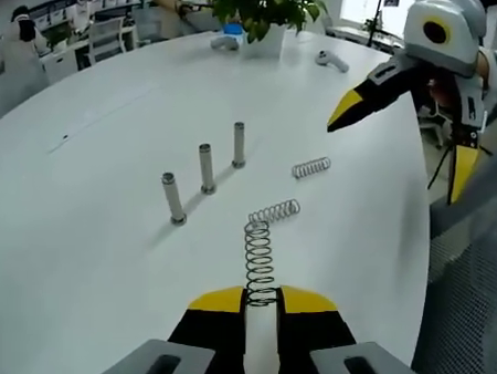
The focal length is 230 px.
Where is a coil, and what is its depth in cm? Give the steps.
Location: (279, 211)
Edge pixels: (249, 221), (300, 204)
Size in pixels = sqrt((300 - 249)^2 + (221 - 204)^2) = 54 px
Actual size ≈ 5.7 cm
Distance = focal length * actual size / size in pixels = 230 * 5.7 / 54 = 24.3 cm
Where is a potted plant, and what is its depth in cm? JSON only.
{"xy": [272, 3], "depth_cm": 55.9}
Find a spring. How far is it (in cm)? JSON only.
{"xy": [316, 165], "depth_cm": 29.3}
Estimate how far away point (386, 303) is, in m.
0.172
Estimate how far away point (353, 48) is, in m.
1.263
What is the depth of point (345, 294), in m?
0.179
